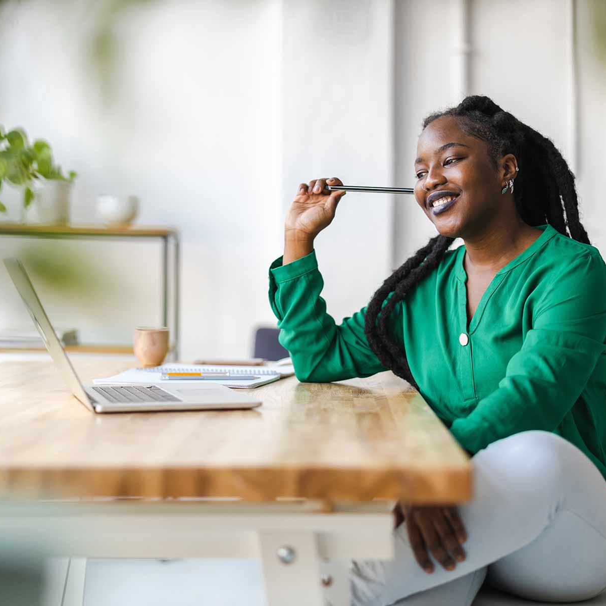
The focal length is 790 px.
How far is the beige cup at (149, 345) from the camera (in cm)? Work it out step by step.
Opposite edges: (151, 327), (151, 367)
Real size ≈ 8.1 cm
Size in pixels = 367 − 327 = 40 px
Depth = focal length × real size / size in pixels = 790 × 8.1 / 40 = 160.0 cm
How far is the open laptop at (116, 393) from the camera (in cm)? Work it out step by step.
Opposite edges: (5, 260), (258, 406)
Real size ≈ 35.6 cm
Size in pixels = √((258 − 5)² + (406 − 260)²) = 292 px
Depth = focal length × real size / size in pixels = 790 × 35.6 / 292 = 96.3 cm
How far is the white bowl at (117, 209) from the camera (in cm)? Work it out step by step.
Opposite edges: (96, 210), (138, 210)
Real size ≈ 14.7 cm
Size in pixels = 138 − 96 = 42 px
Depth = focal length × real size / size in pixels = 790 × 14.7 / 42 = 276.5 cm
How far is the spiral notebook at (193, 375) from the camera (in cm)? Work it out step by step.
Opposite edges: (95, 382), (292, 371)
Real size ≈ 34.4 cm
Size in pixels = √((292 − 95)² + (382 − 371)²) = 197 px
Depth = focal length × real size / size in pixels = 790 × 34.4 / 197 = 137.9 cm
